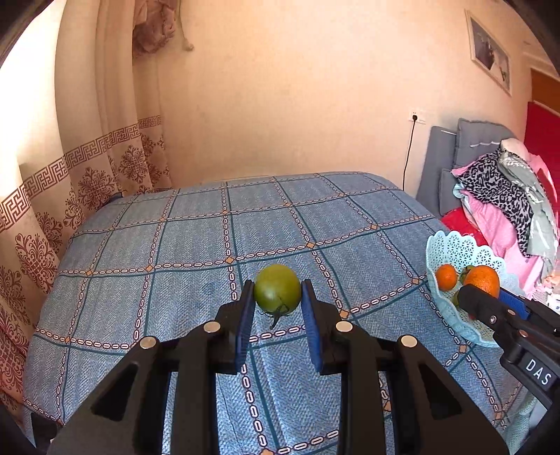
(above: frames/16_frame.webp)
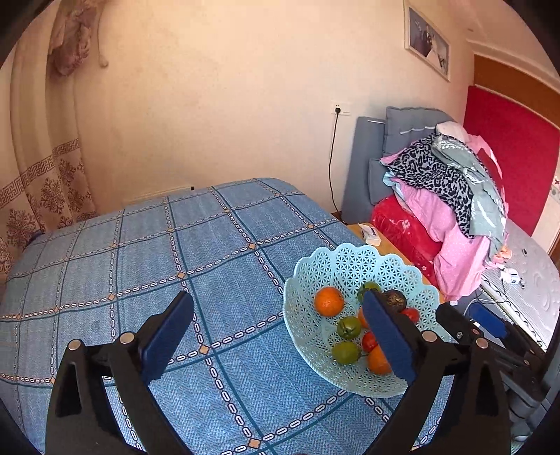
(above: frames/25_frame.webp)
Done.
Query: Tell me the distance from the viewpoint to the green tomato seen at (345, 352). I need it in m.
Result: Somewhere near 0.195 m.
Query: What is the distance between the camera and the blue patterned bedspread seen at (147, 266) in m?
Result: 0.309 m.
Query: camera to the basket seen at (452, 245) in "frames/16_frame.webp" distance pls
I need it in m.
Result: About 0.269 m.
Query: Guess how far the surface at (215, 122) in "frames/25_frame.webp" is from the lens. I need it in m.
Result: Its depth is about 0.972 m.
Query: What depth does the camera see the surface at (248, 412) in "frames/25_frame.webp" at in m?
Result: That's 0.163 m.
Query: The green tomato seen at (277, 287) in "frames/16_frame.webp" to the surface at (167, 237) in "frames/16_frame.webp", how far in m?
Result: ~0.299 m
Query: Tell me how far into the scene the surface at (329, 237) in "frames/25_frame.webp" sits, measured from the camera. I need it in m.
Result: 0.398 m from the camera.
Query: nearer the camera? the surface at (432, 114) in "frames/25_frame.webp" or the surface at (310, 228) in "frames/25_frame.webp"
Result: The surface at (310, 228) in "frames/25_frame.webp" is closer.
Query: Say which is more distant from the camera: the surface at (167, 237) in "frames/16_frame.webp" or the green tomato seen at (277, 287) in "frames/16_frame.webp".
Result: That would be the surface at (167, 237) in "frames/16_frame.webp".
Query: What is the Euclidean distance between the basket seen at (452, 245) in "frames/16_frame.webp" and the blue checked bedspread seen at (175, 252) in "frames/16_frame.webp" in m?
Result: About 0.451 m apart.
